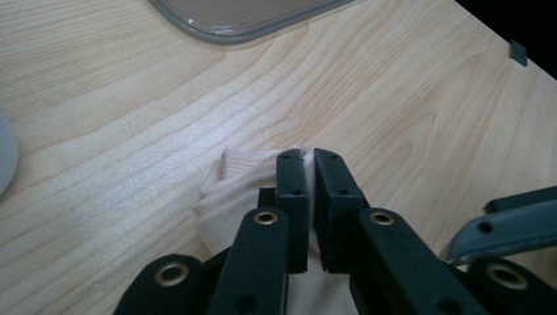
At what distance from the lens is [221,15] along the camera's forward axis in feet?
0.605

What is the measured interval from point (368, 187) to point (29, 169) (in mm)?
155

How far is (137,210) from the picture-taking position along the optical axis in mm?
113

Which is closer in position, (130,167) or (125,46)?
(130,167)

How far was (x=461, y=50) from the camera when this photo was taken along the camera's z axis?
0.288 meters

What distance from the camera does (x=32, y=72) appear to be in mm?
126

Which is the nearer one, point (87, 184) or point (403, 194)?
point (87, 184)

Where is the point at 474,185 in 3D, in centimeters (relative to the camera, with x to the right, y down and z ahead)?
(13.5, 2.0, 19.3)

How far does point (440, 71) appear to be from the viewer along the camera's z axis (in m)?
0.253

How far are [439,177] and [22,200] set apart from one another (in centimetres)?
21.5

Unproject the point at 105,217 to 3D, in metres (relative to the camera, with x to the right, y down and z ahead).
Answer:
(-0.066, 0.023, 0.108)

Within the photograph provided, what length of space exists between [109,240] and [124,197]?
1.7 centimetres

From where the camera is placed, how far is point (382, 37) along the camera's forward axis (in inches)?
9.75

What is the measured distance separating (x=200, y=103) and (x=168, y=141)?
2.9cm

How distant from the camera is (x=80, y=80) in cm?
13.2

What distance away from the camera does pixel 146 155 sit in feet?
0.412

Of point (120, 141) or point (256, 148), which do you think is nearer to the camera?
point (120, 141)

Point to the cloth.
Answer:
[230,183]
